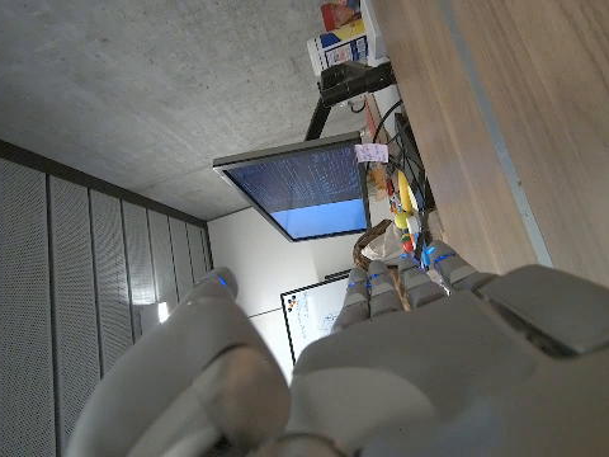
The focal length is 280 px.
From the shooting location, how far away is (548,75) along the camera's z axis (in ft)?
0.555

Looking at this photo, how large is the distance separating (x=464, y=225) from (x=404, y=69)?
28.1 cm

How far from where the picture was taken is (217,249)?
2736 mm

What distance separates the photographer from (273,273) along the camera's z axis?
2.572 m

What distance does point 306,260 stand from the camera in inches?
98.97

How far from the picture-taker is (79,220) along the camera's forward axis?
5.496 feet

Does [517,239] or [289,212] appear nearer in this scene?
[517,239]

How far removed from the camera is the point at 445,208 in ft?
1.455

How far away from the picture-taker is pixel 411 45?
1.370ft

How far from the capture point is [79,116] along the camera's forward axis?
1437 mm

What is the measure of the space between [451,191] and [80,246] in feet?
6.152

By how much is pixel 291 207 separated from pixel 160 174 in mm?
1361

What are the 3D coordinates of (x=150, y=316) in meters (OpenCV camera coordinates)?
(-0.924, 0.496, 1.776)

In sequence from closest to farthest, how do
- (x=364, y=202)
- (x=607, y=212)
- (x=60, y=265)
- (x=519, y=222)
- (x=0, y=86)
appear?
(x=607, y=212), (x=519, y=222), (x=364, y=202), (x=0, y=86), (x=60, y=265)

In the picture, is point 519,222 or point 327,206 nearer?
point 519,222

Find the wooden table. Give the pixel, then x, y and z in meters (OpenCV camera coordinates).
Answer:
[608,141], at (0.162, -0.043, 0.137)

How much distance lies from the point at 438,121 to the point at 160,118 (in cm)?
150.3

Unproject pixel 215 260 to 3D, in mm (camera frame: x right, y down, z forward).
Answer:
(-829, 287, 2727)
